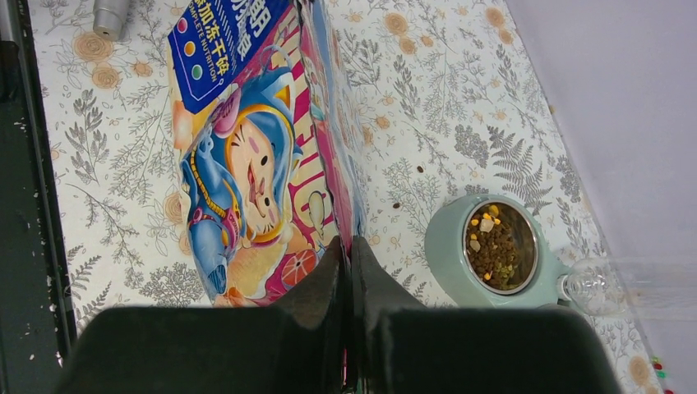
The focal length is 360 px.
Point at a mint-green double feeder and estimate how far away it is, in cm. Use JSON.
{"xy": [533, 293], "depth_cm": 44.0}
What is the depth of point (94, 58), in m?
0.402
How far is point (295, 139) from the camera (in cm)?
18.2
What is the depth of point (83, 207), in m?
0.363
